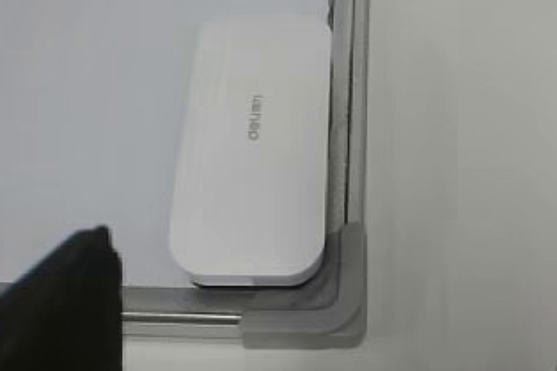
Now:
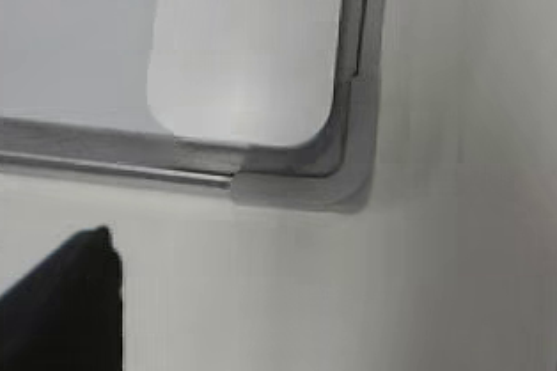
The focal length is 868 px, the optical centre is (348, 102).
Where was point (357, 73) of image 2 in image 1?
[346, 223]
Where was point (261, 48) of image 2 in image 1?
[264, 196]
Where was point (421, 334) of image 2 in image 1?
out of view
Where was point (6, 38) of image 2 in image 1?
[39, 216]
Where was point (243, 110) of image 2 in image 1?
[250, 246]
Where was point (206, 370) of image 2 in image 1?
out of view
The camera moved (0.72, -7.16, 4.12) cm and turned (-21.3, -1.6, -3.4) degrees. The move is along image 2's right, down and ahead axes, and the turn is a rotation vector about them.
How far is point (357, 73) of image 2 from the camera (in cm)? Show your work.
In image 1: (346, 223)
Lens distortion: small
With the camera's turn undone = (346, 223) rotated by (21.3, 1.6, 3.4) degrees = (373, -104)
Shift in y = -104 − 73 = -177 px
Pixels from centre = -104 − 102 = -206 px
Depth = (focal length × move down − pixels from centre × move ahead) ÷ shift = (868 × (-7.16) − (-206) × 4.12) ÷ (-177) = (-6214.88 − (-848.72)) ÷ (-177) = -5366.16 ÷ (-177) = 30.3 cm
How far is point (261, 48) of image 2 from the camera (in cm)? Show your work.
In image 1: (264, 196)
Lens distortion: small
With the camera's turn undone = (264, 196) rotated by (21.3, 1.6, 3.4) degrees = (291, -137)
Shift in y = -137 − 48 = -185 px
Pixels from centre = -137 − 102 = -239 px
Depth = (focal length × move down − pixels from centre × move ahead) ÷ shift = (868 × (-7.16) − (-239) × 4.12) ÷ (-185) = (-6214.88 − (-984.68)) ÷ (-185) = -5230.2 ÷ (-185) = 28.3 cm
